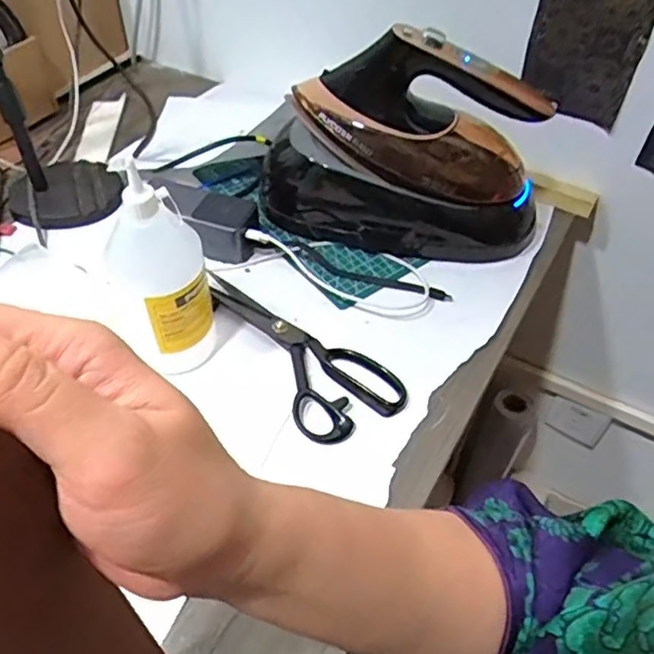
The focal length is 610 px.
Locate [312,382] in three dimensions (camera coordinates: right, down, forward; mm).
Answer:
(-13, 51, 553)

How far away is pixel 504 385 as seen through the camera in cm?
106.5

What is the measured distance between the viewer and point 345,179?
2.172 feet

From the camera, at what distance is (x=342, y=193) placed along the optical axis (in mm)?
674

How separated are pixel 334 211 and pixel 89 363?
530mm

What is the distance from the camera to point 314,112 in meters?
0.634

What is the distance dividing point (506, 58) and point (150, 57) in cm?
57.8

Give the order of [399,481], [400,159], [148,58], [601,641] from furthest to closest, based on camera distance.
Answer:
1. [148,58]
2. [400,159]
3. [399,481]
4. [601,641]

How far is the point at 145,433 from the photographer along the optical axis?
163 mm

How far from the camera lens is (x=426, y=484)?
48.2 cm

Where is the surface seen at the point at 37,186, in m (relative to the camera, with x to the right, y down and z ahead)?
(-0.335, -0.162, 0.705)

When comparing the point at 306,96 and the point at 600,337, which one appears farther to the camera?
the point at 600,337

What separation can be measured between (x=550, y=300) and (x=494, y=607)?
0.805 meters

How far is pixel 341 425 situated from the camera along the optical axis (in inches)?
20.47

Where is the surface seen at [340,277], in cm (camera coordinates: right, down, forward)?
(1.4, -5.3, 65.3)

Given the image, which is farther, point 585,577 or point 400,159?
point 400,159

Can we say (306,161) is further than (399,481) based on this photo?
Yes

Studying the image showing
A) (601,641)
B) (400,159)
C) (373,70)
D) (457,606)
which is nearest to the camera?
(601,641)

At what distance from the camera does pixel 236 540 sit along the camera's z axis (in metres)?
0.190

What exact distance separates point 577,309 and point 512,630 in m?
0.821

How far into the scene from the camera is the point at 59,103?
2.818ft

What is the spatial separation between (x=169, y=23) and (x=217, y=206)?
0.450 m

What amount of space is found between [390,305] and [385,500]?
210 millimetres
